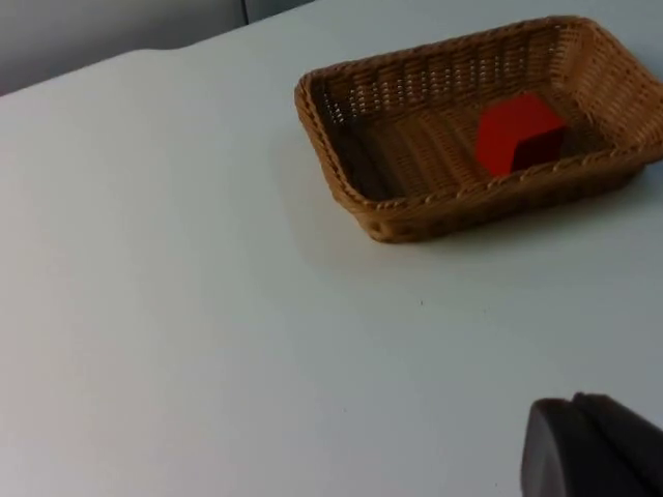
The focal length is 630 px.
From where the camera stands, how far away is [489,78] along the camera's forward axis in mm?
605

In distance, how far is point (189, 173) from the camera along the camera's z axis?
60.2 centimetres

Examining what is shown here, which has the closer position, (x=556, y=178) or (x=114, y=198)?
(x=556, y=178)

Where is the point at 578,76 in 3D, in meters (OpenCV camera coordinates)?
(0.227, -0.172, 0.598)

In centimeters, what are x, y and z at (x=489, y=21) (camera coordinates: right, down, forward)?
(17.3, -26.8, 72.0)

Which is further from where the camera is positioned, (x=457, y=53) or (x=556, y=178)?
(x=457, y=53)

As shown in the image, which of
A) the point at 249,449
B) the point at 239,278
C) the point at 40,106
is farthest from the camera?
the point at 40,106

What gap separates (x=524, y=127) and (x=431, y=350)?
0.202m

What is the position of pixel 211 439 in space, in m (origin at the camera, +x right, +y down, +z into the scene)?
(-0.082, 0.119, 0.424)

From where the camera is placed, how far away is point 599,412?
0.111m

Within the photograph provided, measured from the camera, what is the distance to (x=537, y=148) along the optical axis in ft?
1.705

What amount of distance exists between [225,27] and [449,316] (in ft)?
1.785

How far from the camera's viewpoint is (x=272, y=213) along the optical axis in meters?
0.557

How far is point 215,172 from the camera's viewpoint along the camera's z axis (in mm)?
599

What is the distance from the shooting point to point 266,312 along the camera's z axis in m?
0.489

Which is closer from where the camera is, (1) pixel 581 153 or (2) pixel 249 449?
(2) pixel 249 449

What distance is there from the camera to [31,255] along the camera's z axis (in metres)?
0.549

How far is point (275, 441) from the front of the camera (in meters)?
0.420

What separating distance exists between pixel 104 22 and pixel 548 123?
528 millimetres

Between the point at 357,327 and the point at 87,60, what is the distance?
0.523m

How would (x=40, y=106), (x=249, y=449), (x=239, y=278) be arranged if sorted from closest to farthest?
(x=249, y=449) < (x=239, y=278) < (x=40, y=106)

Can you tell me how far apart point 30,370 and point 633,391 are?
423mm
